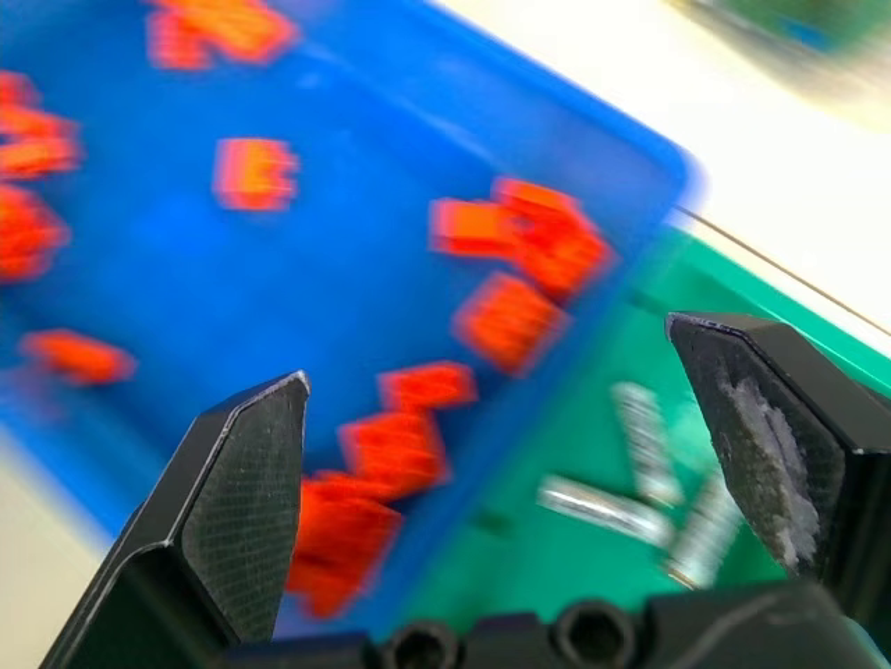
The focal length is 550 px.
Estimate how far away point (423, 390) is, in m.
0.213
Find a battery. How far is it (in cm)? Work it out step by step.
Position in the image: (571, 498)
Edge pixels: (541, 487), (673, 532)
Apparent size = √((673 - 541)² + (532 - 487)²) = 139 px
Physical size ≈ 5.2 cm
Depth = focal length × physical size / apparent size = 550 × 5.2 / 139 = 20.6 cm
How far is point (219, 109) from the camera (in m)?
0.260
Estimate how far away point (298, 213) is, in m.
0.247
